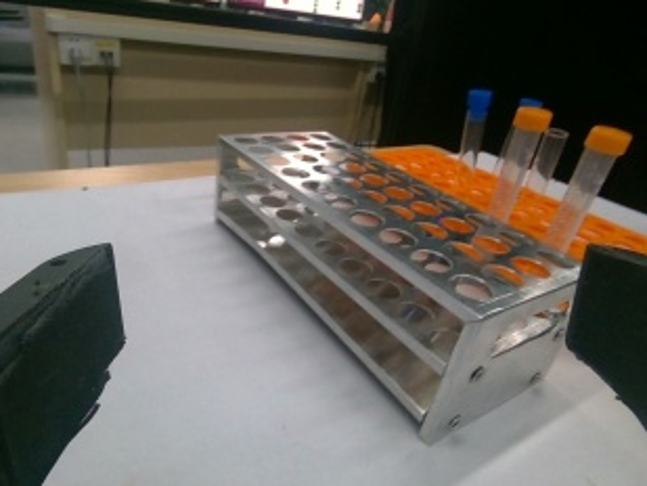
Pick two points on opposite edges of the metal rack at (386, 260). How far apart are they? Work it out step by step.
Physical span ≈ 24.5 cm
Edges: (295, 132), (531, 385)
Span in the image = √((531 - 295)² + (385 - 132)²) = 346 px
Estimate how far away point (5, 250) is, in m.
0.301
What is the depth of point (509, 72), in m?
1.318
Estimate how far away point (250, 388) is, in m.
0.226
